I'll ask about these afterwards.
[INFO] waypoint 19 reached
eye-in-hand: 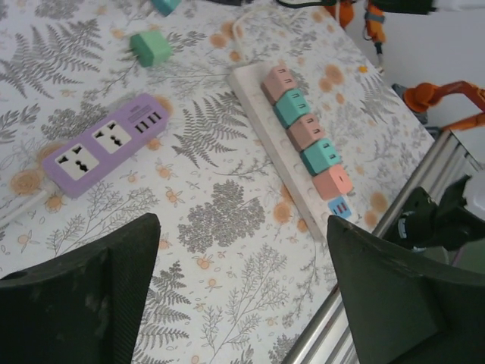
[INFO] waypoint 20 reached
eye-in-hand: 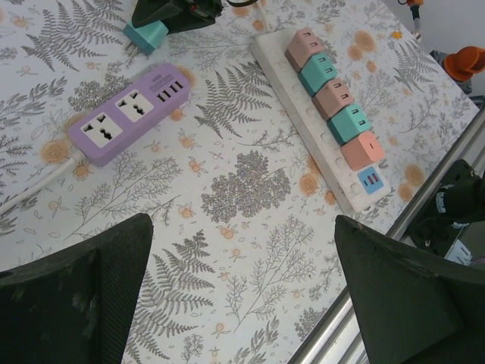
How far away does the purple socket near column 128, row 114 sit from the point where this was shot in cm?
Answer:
About 35.6 cm from the camera.
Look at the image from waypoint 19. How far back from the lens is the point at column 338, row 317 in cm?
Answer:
Maybe 43.6 cm.
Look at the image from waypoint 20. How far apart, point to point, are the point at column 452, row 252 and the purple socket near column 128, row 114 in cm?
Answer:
Around 52.8 cm.
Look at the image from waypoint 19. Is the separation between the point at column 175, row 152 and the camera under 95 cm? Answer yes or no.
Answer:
Yes.
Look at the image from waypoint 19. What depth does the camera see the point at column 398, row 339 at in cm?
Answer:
Approximately 8.1 cm.
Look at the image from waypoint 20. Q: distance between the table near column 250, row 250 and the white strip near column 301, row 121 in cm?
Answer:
Close to 19.9 cm.
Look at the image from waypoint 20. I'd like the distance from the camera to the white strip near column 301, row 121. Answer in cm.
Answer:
43.3 cm, roughly.
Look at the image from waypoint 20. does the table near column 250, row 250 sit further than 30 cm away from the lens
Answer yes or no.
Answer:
Yes.
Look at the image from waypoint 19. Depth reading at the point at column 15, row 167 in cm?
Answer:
Roughly 33.8 cm from the viewpoint.
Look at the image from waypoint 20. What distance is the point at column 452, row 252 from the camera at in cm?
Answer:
Somewhere near 47.4 cm.
